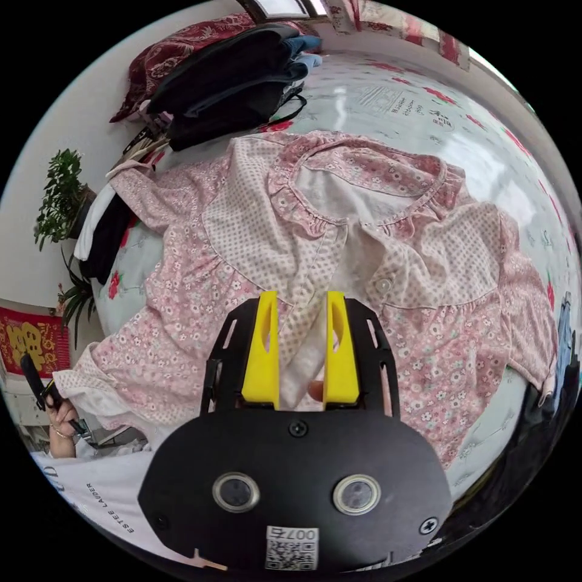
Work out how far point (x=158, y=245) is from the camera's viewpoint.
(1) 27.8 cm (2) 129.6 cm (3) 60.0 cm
1

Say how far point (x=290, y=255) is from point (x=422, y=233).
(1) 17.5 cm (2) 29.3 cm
1

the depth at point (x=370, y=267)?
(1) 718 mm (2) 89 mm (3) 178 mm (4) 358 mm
3

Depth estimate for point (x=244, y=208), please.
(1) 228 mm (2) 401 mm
1

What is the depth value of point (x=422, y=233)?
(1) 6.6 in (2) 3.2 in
1

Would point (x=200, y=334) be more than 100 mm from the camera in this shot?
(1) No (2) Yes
2

